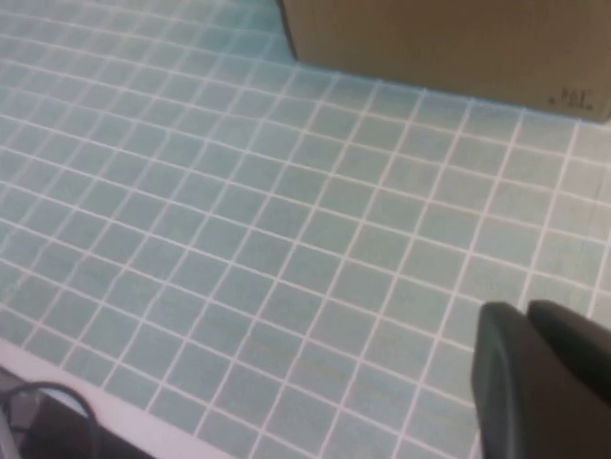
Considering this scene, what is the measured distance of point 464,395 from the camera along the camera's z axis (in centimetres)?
42.8

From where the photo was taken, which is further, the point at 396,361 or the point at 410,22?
the point at 410,22

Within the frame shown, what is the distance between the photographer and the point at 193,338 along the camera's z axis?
1.630 ft

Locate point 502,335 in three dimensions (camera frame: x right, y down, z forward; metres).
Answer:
(0.033, 0.016, 0.097)

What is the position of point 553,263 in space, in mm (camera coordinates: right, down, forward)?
(200, 17, 468)

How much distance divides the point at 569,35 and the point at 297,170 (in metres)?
0.259

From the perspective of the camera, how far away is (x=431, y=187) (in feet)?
1.735

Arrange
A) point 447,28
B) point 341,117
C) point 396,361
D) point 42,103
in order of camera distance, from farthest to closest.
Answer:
1. point 42,103
2. point 341,117
3. point 447,28
4. point 396,361

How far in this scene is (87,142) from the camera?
0.652 m

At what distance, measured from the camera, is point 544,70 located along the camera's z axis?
500 mm

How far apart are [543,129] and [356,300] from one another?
23.9 centimetres

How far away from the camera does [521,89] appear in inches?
20.90

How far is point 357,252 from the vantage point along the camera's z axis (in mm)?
509

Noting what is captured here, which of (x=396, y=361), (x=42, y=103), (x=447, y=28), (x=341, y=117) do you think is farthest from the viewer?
(x=42, y=103)

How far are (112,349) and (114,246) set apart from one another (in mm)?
109

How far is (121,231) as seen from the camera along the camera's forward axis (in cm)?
57.4

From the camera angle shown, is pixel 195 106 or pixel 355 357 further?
pixel 195 106

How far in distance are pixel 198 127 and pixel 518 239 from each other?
34.9cm

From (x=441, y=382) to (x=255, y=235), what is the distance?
8.36 inches

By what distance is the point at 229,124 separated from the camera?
2.040ft

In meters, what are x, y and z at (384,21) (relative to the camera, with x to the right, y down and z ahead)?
(0.073, -0.198, 0.523)

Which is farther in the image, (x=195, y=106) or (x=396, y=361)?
(x=195, y=106)

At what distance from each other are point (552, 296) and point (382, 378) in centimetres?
14.7
